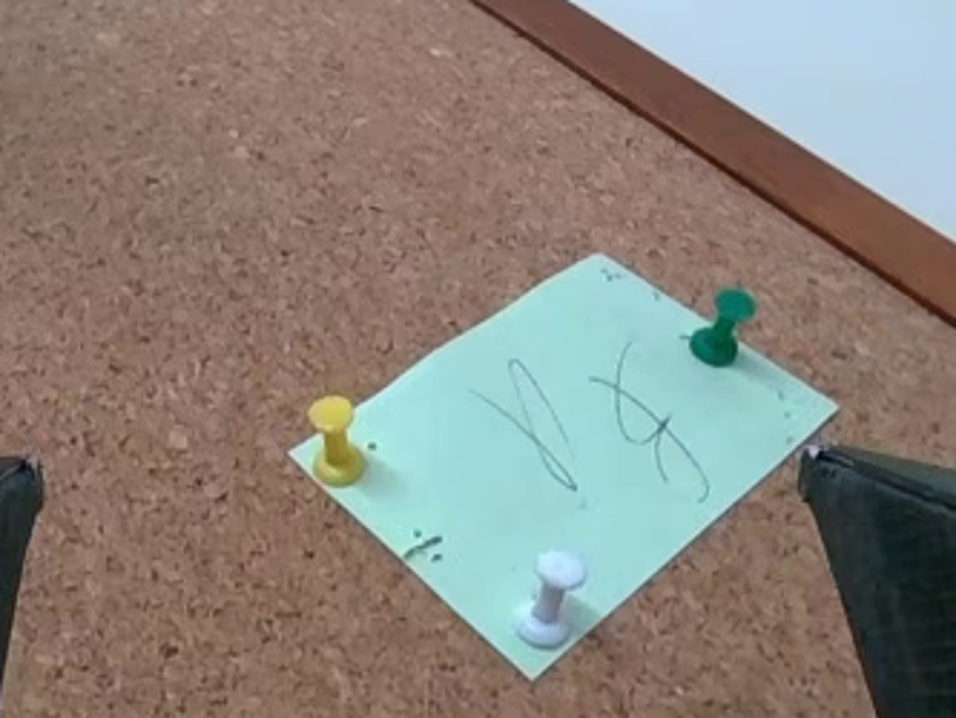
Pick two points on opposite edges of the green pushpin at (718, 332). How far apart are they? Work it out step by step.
True size ≈ 1.4 cm
Edges: (706, 364), (736, 289)
Size in pixels = √((736 - 706)² + (364 - 289)²) = 81 px
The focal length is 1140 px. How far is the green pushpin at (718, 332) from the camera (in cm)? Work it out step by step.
Distance = focal length · true size / size in pixels = 1140 · 1.4 / 81 = 19.7 cm
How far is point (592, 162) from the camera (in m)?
0.225
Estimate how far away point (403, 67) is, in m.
0.247
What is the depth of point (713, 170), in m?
0.224
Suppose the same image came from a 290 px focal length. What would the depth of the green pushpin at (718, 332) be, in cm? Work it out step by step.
Distance = focal length · true size / size in pixels = 290 · 1.4 / 81 = 5.0 cm
